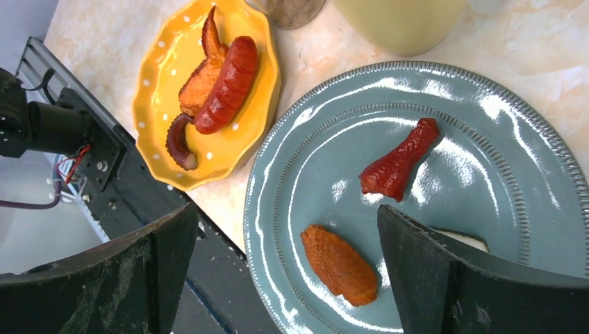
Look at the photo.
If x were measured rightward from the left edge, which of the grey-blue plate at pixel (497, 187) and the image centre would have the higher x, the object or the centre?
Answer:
the object
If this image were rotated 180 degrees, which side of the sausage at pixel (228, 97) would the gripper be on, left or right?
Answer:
left
